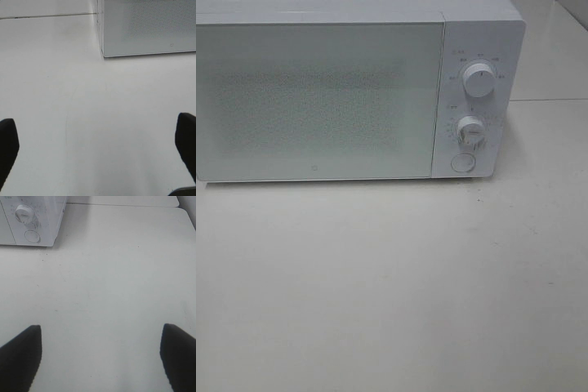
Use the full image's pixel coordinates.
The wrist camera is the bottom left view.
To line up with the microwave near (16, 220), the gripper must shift left.
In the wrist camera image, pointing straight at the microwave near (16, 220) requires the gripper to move up.
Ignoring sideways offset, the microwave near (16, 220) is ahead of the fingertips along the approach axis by 38.6 cm.
